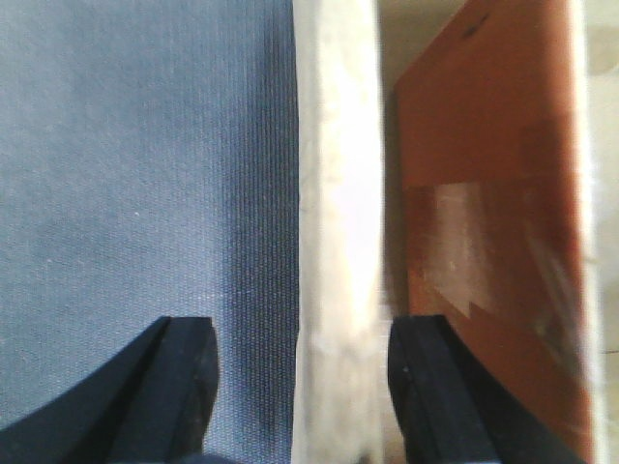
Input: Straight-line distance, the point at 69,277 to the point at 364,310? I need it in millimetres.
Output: 197
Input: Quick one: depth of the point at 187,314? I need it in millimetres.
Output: 236
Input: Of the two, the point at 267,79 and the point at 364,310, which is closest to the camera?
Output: point at 364,310
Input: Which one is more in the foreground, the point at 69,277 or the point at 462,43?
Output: point at 462,43
